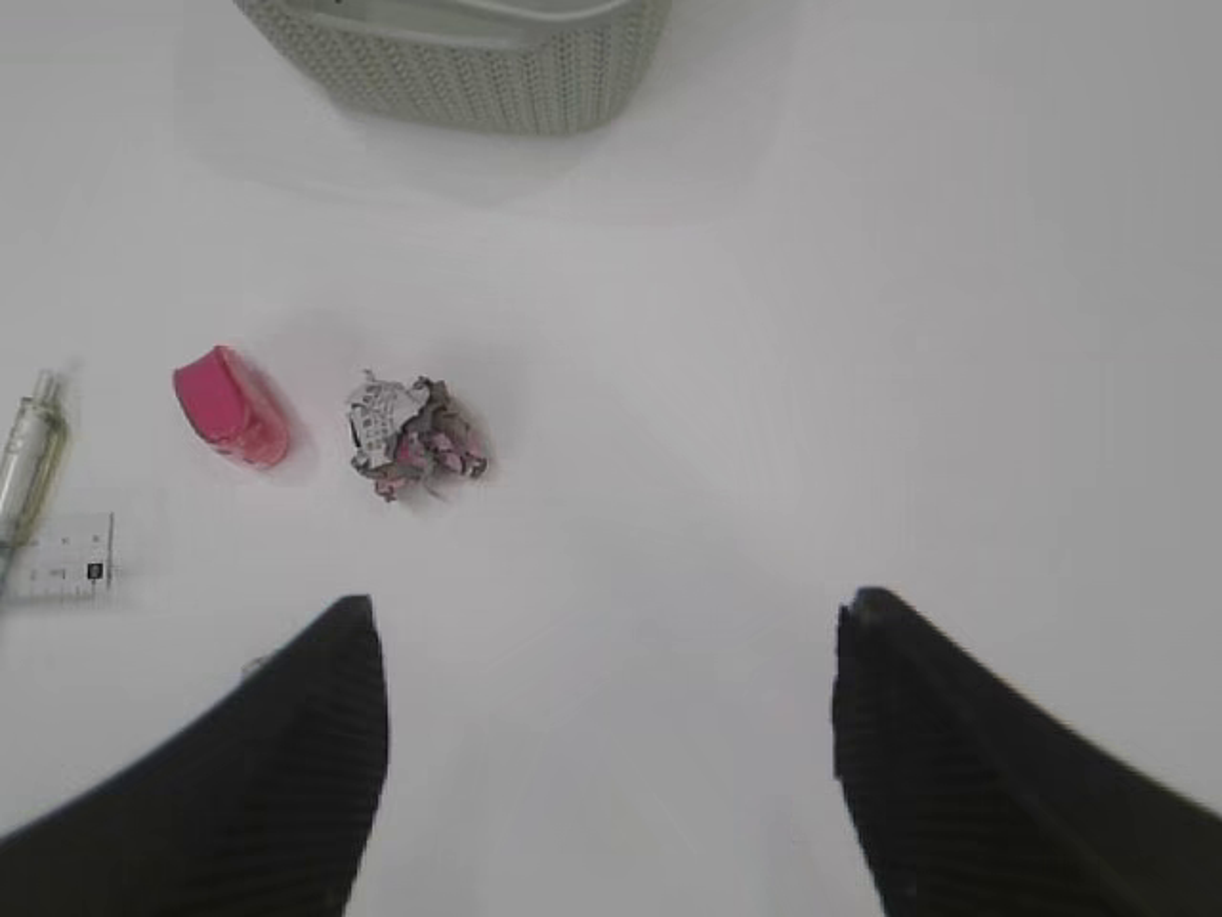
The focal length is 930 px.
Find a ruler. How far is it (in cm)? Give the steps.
Position in the image: (65, 562)
Endpoints: (59, 516), (59, 598)
Size in the image = 598 − 516 = 82 px
Real size ≈ 2.7 cm
Depth = focal length × real size / size in the image = 930 × 2.7 / 82 = 30.6 cm
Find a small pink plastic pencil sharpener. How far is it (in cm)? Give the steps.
Position in the image: (231, 409)
Endpoints: (199, 362), (269, 467)
Size in the image = √((269 − 199)² + (467 − 362)²) = 126 px
Real size ≈ 4.1 cm
Depth = focal length × real size / size in the image = 930 × 4.1 / 126 = 30.3 cm
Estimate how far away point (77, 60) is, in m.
0.358
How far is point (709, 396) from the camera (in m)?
0.330
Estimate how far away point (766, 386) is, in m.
0.330
